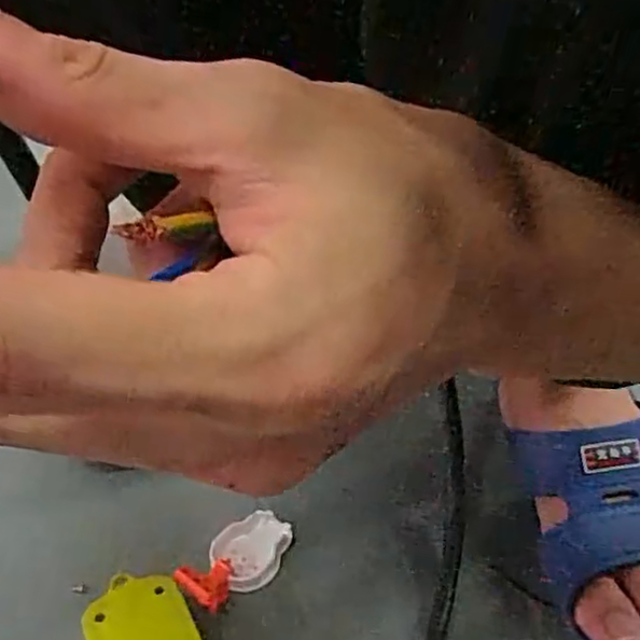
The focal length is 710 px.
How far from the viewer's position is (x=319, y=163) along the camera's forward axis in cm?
12.6

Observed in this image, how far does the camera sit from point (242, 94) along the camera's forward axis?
0.130m

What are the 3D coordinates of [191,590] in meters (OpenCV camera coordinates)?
(-0.073, 0.152, 0.380)

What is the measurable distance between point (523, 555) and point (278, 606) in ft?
0.477

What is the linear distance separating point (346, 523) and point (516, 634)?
0.121 m

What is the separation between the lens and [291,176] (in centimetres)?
12.4

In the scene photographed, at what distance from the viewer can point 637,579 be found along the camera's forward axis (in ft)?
1.201

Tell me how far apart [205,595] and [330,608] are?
7.5 cm

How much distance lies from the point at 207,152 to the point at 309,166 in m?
0.017

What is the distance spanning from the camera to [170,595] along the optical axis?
37.6 cm

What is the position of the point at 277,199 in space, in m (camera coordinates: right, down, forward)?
(-0.007, -0.019, 0.123)

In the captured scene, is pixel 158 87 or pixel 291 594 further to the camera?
pixel 291 594

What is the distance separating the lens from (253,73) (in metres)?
0.132

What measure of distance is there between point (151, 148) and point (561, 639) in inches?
13.69

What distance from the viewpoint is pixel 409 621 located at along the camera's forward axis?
0.384 meters

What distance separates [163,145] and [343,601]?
339 millimetres

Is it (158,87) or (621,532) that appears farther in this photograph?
(621,532)

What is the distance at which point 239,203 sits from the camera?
0.127 m

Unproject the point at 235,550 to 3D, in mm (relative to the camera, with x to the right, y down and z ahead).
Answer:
(-52, 141, 419)

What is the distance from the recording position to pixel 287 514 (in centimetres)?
43.9
